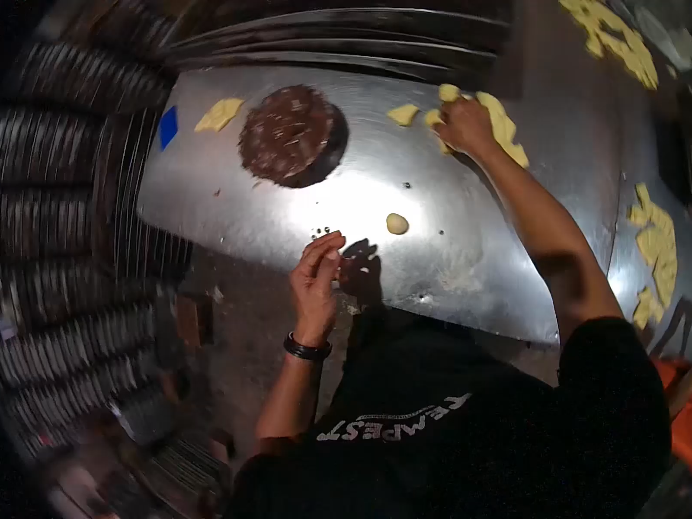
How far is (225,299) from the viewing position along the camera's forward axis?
4.634ft

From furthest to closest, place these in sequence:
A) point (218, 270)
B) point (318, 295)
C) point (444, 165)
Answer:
point (218, 270)
point (444, 165)
point (318, 295)

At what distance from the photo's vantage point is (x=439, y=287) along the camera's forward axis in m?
0.43

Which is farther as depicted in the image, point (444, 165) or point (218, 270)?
point (218, 270)

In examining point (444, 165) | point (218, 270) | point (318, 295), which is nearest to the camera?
point (318, 295)

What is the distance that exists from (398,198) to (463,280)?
0.590 ft

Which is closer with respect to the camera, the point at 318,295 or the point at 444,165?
the point at 318,295

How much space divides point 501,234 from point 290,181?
0.40 m

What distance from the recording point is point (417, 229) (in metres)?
0.43

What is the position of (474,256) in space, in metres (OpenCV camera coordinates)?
(0.220, -0.005, 0.419)

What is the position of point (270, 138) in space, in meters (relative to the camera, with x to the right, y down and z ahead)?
(-0.139, -0.213, 0.425)

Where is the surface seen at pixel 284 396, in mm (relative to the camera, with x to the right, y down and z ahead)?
(-84, 179, 310)

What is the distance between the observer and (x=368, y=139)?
0.45m

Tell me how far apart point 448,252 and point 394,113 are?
268 mm

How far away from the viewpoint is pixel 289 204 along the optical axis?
48.9 cm

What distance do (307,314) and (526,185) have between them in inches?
12.69

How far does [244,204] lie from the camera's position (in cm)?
51.3

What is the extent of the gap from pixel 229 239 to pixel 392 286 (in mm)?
349

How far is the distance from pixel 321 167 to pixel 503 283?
0.39 meters

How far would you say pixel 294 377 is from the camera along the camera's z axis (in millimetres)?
312

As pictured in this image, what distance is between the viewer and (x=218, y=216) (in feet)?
1.75

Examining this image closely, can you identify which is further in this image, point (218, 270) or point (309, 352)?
point (218, 270)

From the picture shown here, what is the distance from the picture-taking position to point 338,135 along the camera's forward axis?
0.45 m
